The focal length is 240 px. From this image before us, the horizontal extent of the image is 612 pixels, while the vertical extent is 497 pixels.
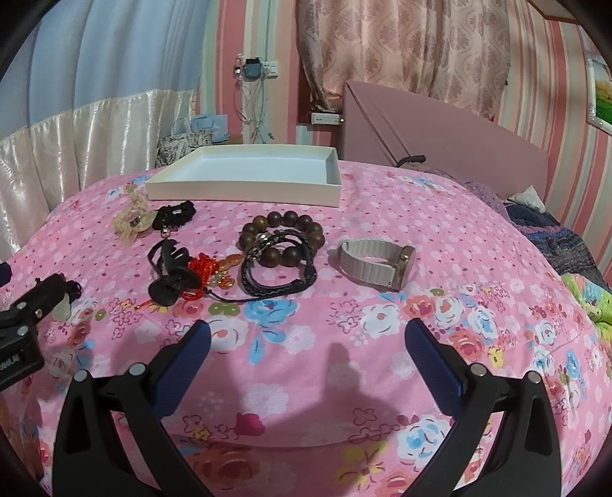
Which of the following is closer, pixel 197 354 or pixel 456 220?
pixel 197 354

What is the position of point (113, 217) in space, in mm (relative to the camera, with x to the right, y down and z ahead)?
(-317, -55, 287)

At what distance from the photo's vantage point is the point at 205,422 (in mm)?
102

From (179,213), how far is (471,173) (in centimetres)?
157.4

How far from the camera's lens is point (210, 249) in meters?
0.240

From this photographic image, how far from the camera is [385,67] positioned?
36.04 inches

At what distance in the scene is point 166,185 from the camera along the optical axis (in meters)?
0.315

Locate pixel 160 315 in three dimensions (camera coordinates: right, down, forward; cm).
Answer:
(-12.2, 5.3, 16.4)

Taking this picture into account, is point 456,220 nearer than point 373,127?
Yes

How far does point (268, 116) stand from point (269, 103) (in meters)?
0.078

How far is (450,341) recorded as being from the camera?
0.503ft

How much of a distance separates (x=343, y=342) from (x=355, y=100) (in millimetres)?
1169

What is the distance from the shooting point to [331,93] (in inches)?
41.19

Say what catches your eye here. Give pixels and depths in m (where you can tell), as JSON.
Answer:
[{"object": "white-strap watch", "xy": [377, 263]}, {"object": "black braided bracelet", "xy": [277, 278]}, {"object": "pink headboard", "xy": [439, 133], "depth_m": 1.062}, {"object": "red knotted charm", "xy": [204, 269], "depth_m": 0.187}, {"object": "wooden bead bracelet", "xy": [291, 257]}]

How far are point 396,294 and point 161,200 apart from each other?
1.222ft

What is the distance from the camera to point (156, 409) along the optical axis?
0.052 metres

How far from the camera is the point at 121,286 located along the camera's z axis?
18.2cm
